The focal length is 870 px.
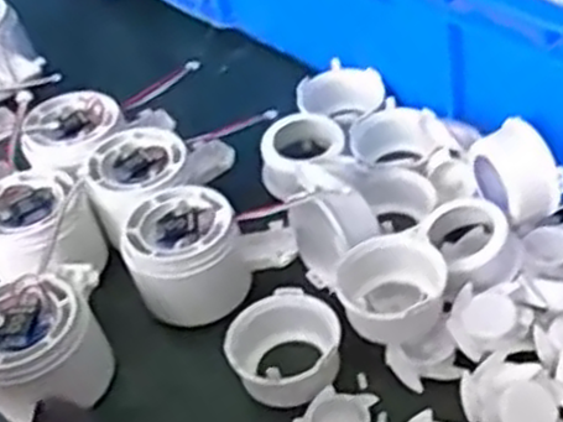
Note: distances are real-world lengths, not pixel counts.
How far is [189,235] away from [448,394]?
0.495ft

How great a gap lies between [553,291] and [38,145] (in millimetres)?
295

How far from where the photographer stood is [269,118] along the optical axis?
53.1 centimetres

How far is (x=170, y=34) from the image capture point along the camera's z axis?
0.669 metres

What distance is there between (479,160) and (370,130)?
92 mm

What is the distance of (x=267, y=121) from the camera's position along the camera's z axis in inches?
20.86

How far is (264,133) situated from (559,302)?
20.8cm

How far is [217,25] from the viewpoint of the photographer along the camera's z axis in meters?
0.658

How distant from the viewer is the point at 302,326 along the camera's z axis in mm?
441

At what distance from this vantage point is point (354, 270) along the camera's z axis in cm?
43.7

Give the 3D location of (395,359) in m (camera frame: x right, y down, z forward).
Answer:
(0.056, 0.073, 0.418)

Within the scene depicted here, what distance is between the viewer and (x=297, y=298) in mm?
435

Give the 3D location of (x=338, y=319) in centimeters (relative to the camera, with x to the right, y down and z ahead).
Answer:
(2.8, 5.3, 42.0)

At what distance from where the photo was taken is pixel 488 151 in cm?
45.2

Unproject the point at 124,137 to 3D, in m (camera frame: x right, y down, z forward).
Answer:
(-0.085, -0.039, 0.506)

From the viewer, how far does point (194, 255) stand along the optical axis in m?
0.437
